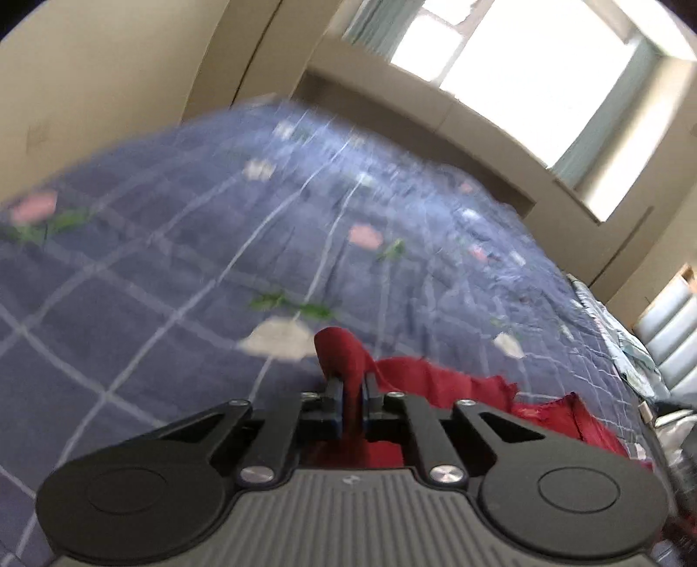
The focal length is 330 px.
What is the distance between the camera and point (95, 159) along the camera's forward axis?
0.216 meters

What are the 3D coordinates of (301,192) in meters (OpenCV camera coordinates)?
(-0.062, -0.130, 0.363)

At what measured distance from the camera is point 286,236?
0.276m

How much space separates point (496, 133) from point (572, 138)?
876 millimetres

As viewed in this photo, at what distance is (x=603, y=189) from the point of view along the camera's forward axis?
1521 mm

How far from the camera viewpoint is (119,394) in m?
0.117

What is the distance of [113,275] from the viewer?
6.16 inches

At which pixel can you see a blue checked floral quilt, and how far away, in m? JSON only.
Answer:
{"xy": [174, 271], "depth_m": 0.187}

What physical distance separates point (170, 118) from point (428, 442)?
179.0 centimetres

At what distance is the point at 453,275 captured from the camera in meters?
0.407

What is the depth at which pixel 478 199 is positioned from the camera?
0.882 m

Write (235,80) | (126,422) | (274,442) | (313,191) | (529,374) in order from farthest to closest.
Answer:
(235,80) > (313,191) > (529,374) > (126,422) > (274,442)

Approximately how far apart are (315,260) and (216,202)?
0.350 feet

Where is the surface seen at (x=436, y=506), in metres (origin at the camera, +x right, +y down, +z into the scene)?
(0.015, 0.038, 0.051)

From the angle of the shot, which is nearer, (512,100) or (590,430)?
(590,430)

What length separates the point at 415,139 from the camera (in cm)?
153.3

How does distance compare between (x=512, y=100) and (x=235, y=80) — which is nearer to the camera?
(x=235, y=80)

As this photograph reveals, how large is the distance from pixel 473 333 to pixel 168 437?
1.000 feet
